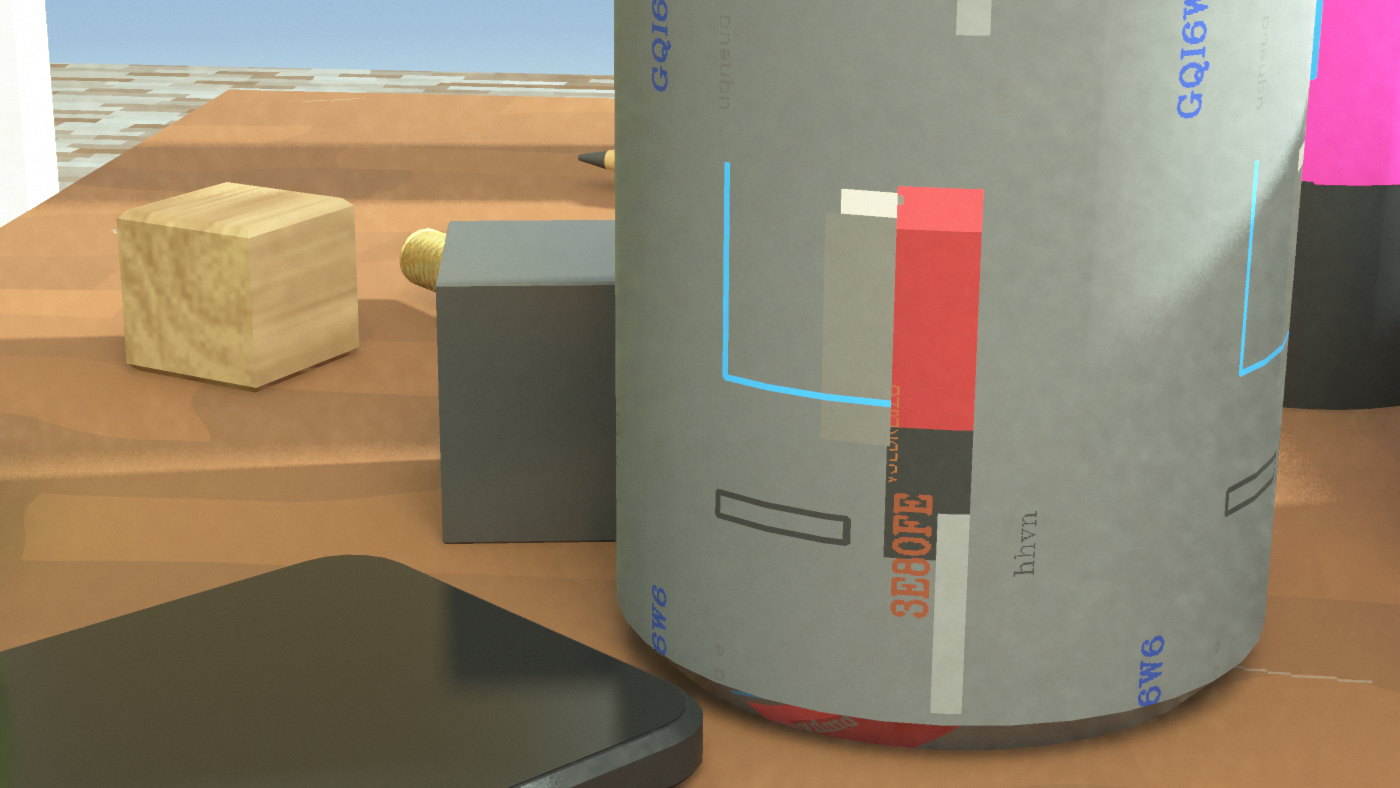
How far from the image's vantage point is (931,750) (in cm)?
28.3

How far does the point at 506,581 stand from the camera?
334 mm

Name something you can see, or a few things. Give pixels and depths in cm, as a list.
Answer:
- cube (238, 285): 41.3 cm

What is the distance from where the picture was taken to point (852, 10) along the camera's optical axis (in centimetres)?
25.4

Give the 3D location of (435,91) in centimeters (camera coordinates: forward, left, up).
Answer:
(461.7, 51.6, 59.0)

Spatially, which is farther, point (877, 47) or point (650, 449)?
point (650, 449)

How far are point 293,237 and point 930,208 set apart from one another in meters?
0.189

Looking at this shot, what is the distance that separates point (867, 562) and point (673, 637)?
0.105ft

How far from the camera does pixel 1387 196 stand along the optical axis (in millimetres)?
403

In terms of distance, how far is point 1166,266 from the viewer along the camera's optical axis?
0.265 meters

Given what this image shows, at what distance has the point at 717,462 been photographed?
0.279 m

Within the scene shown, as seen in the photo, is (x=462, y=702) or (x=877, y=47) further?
(x=462, y=702)

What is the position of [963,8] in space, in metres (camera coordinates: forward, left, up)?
(0.251, -0.028, 0.041)

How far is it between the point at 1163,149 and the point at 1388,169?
0.512ft

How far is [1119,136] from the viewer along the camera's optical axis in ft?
0.845

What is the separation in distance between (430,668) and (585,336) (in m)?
0.070

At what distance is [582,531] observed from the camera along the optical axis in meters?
0.348

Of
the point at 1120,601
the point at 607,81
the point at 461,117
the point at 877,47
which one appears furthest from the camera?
the point at 607,81
